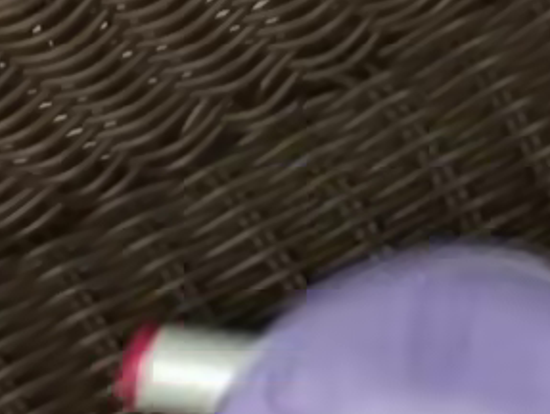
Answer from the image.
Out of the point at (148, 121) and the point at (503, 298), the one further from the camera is the point at (148, 121).
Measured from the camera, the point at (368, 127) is 265 mm away.
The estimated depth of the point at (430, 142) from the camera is 263 mm.
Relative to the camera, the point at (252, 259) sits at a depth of 267 mm.
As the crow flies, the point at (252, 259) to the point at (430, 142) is 49 mm.
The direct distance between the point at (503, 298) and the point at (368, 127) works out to 89 mm.
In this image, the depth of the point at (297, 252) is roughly 266 mm.
